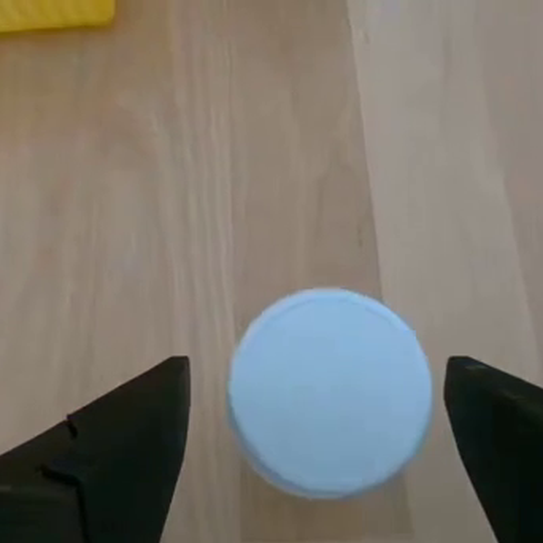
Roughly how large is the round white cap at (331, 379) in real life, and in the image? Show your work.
Actual span ≈ 3.6 cm
Endpoints: (331, 289), (331, 497)
Span in pixels = 497 − 289 = 208 px
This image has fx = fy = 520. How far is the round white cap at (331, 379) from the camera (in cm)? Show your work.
Distance = focal length × actual span ÷ span in pixels = 520 × 3.6 ÷ 208 = 9.0 cm
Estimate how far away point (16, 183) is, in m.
0.184
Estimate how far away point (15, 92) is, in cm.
19.5
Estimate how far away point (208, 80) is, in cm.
19.5
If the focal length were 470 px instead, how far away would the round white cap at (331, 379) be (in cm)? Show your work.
Distance = focal length × actual span ÷ span in pixels = 470 × 3.6 ÷ 208 = 8.1 cm
